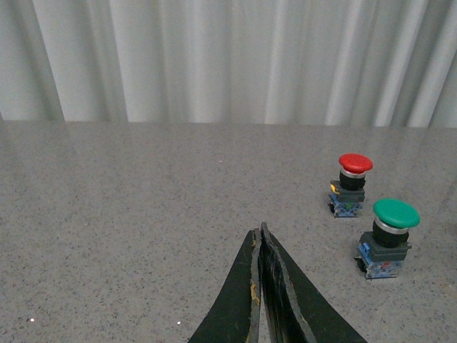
In this image, is the red button at (355,163) narrower than 20 mm?
No
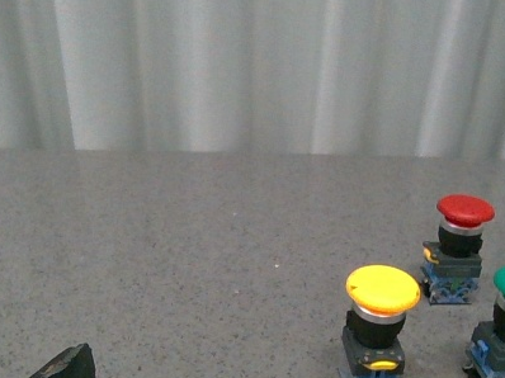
In this image, is the yellow cap at (382,289) narrower than 17 mm?
No
